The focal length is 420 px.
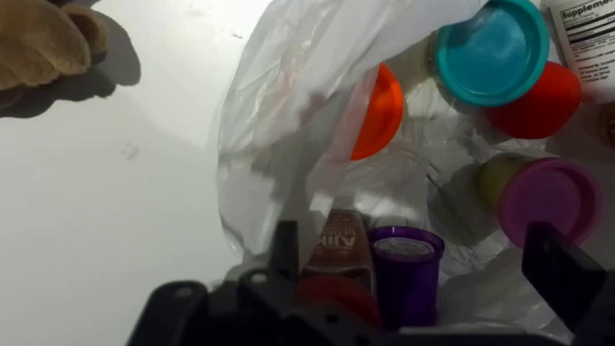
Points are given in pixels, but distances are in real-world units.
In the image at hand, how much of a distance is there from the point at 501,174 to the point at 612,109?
0.264 feet

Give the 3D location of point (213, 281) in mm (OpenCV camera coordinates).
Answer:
(-62, 71, 281)

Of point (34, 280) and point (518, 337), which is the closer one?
point (518, 337)

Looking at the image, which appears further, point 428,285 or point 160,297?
point 428,285

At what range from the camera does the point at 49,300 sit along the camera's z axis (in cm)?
29.0

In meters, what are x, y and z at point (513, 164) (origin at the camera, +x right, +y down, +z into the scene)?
(0.111, -0.004, 0.222)

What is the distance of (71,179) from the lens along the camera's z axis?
0.268 m

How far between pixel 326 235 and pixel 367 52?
0.106m

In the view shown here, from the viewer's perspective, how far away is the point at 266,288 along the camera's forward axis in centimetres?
11.0

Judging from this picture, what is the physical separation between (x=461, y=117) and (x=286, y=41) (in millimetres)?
112

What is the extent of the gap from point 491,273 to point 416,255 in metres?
0.069

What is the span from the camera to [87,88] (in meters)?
0.254

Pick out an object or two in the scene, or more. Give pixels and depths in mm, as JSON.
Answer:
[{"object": "red-lidded brown bottle", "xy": [340, 242], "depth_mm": 216}, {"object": "teal-lidded tub", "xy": [492, 49], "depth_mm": 191}, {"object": "magenta-lidded tub", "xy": [552, 199], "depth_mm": 209}, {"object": "partly hidden orange-red lid", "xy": [378, 115], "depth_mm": 196}, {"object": "white supplement bottle", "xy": [614, 42], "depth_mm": 195}, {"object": "purple cup", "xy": [406, 278], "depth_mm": 227}]

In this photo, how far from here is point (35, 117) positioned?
0.260m

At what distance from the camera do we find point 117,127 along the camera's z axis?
0.850 feet

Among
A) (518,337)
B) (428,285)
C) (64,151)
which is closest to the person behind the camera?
(518,337)

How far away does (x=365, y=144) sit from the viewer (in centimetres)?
19.8

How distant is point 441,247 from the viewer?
0.246 m
